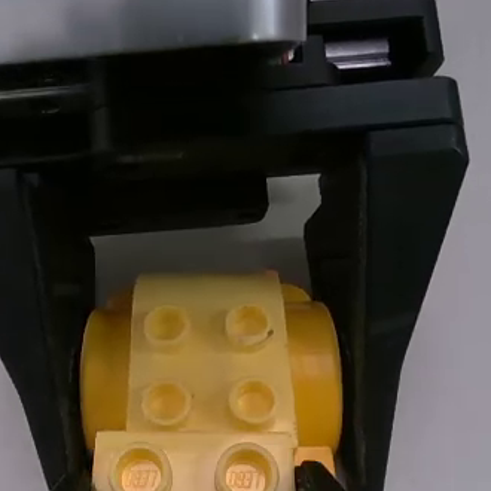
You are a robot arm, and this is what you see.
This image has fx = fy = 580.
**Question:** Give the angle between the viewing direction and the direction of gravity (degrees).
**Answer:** 38°

